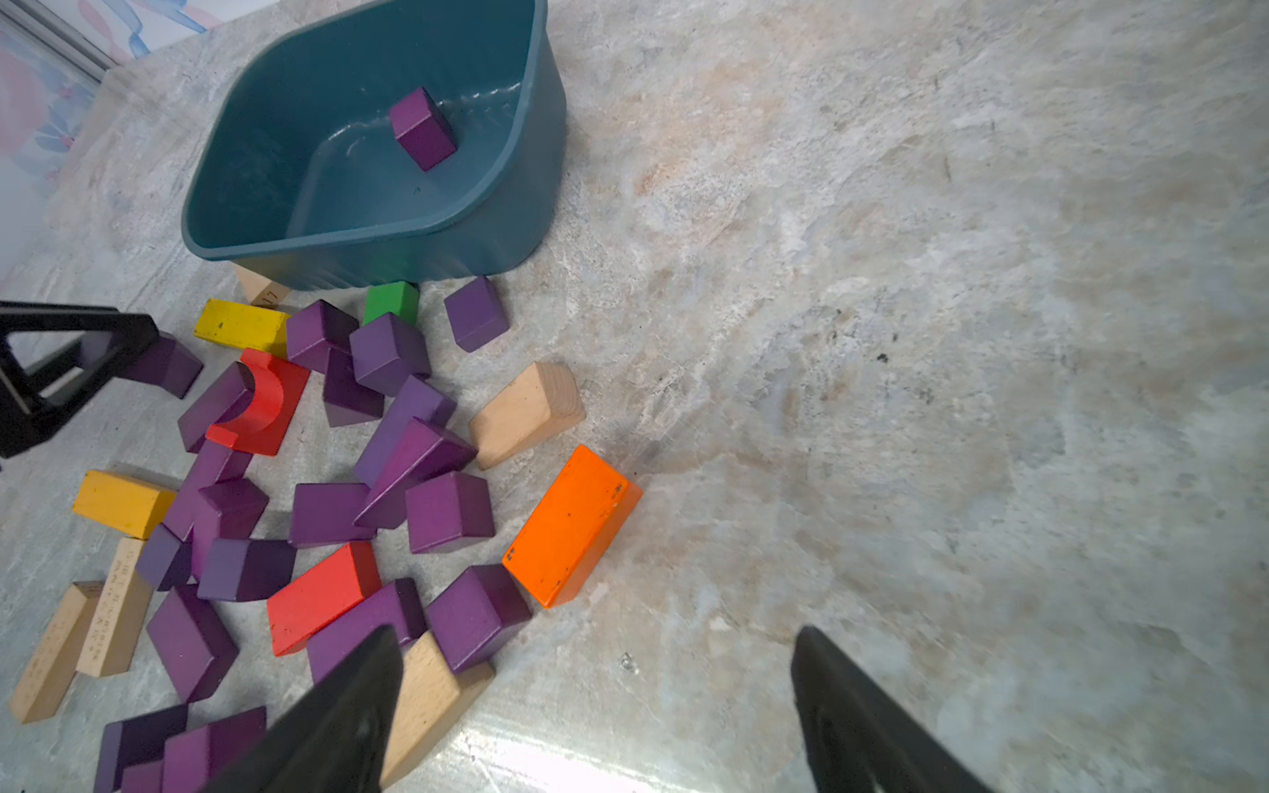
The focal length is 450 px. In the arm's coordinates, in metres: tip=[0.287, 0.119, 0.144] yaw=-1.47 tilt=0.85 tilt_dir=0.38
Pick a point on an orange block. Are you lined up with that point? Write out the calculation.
Orange block: pixel (569, 525)
Going straight down, the gripper lands at: (691, 605)
Gap right in the image ~ -0.051 m
Gap up in the image ~ 0.032 m
Image right, in the arm's axes = (cos(yaw), sin(yaw)) = (cos(-1.47), sin(-1.47)) = (0.101, -0.995)
Image up, in the arm's axes = (-sin(yaw), cos(yaw)) = (0.995, 0.101)
Move = gap right * image right + gap up * image up = -0.051 * (0.101, -0.995) + 0.032 * (0.995, 0.101) = (0.027, 0.054) m
Goal = tip + move = (0.287, 0.119) + (0.027, 0.054) = (0.314, 0.173) m
Length of the move = sqrt(0.027**2 + 0.054**2) = 0.060 m
Lined up (within 0.02 m)? 0.060 >= 0.02, so no
